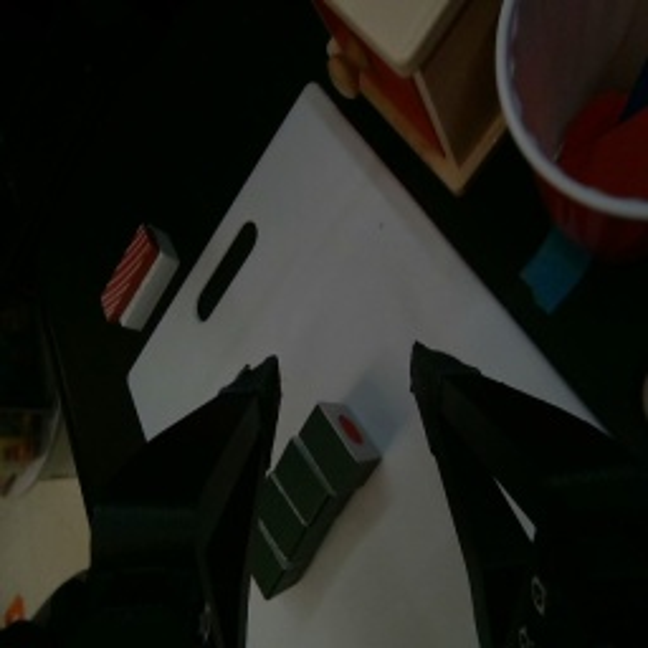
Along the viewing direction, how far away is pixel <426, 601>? 21.8 centimeters
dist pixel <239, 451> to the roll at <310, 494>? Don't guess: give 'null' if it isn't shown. 12.9 centimeters
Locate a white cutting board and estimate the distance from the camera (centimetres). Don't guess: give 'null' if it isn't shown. <380, 241>, 26.0 centimeters
